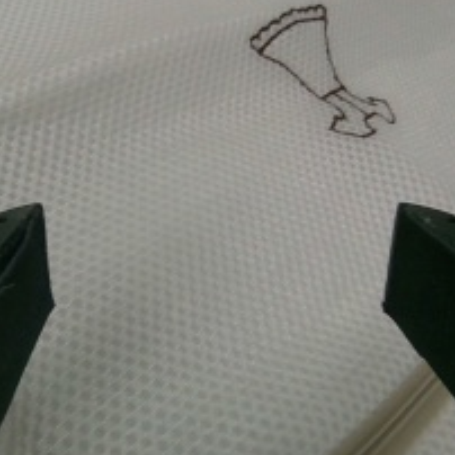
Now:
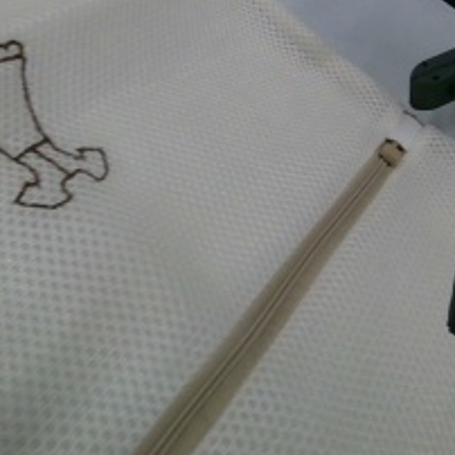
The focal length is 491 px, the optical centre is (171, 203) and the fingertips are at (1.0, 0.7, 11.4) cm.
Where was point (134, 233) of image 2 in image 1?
[425, 169]
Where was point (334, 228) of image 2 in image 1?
out of view
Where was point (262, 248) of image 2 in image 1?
out of view
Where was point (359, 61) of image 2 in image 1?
out of view
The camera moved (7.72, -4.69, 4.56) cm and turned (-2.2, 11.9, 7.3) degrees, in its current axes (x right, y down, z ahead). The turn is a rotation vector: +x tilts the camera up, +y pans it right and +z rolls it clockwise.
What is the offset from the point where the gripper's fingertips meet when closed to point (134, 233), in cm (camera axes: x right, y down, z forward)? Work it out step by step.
In image 1: (425, 169)
Lens distortion: small
With the camera's turn undone = (425, 169) rotated by (2.2, -11.9, -7.3) degrees = (301, 130)
Disparity in x = 301 − 134 = 167 px
Pixels from centre = 301 − 171 = 130 px
Depth = (focal length × move right − pixels from centre × move ahead) ÷ disparity = (491 × 7.72 − 130 × 4.56) ÷ 167 = (3790.52 − 592.8) ÷ 167 = 3197.72 ÷ 167 = 19.1 cm
Right of the camera = (x − centre x) × depth ÷ focal length = (134 − 171) × 19.1 ÷ 491 = -1.4 cm
Down from the camera = (y − centre y) × depth ÷ focal length = (233 − 203) × 19.1 ÷ 491 = 1.2 cm
Offset = (right, down, depth) − fingertips = (-1.4, 1.2, 19.1) − (1.0, 0.7, 11.4) = (-2.4, 0.5, 7.7) cm
Would closing now pinch that exact spot? no
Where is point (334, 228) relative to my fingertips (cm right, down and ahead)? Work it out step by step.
In image 1: out of view, so can't triangulate
Depth by eye ≈ 22.6 cm
Right of the camera = (x − centre x) × depth ÷ focal length = (334 − 171) × 22.6 ÷ 491 = 7.5 cm
Down from the camera = (y − centre y) × depth ÷ focal length = (228 − 203) × 22.6 ÷ 491 = 1.2 cm
Offset = (right, down, depth) − fingertips = (7.5, 1.2, 22.6) − (1.0, 0.7, 11.4) = (6.5, 0.5, 11.2) cm
Would closing now pinch that exact spot? no
